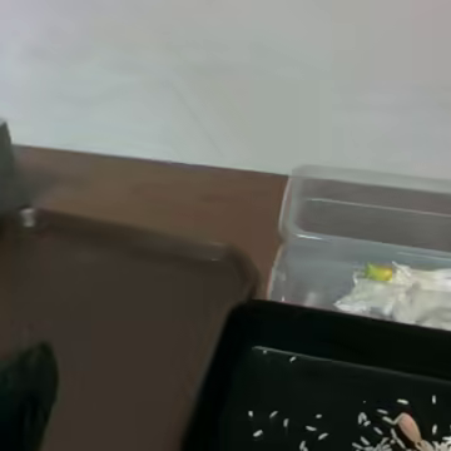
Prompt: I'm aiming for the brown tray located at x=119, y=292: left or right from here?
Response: left

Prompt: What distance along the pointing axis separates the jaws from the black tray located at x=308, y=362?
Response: 16.6 cm

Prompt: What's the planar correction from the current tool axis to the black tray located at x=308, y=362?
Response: right 4.5 cm; down 15.4 cm

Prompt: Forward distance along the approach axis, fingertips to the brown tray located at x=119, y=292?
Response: 23.4 cm

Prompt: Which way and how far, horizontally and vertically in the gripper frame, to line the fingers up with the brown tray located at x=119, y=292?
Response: left 11.7 cm; down 13.7 cm

